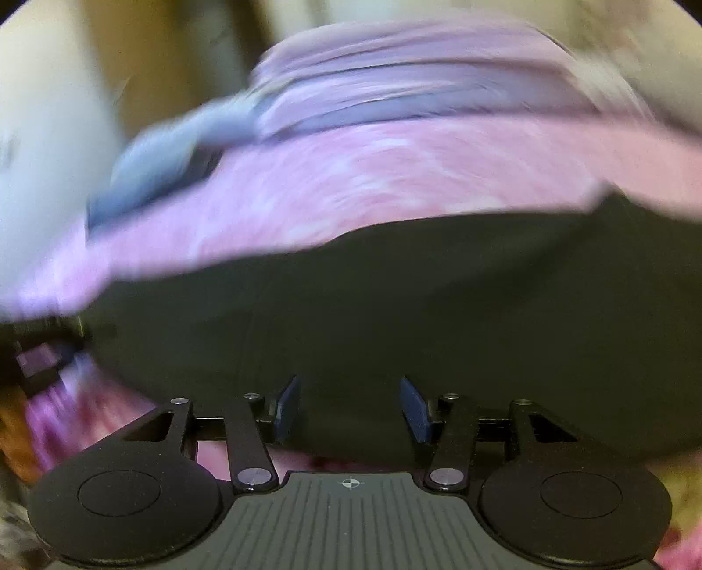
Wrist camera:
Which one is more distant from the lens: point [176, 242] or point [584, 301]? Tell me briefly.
I'd go with point [176, 242].
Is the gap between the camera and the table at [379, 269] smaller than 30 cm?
This photo doesn't show any table.
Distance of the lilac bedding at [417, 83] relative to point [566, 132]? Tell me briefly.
They're about 33.1 cm apart.
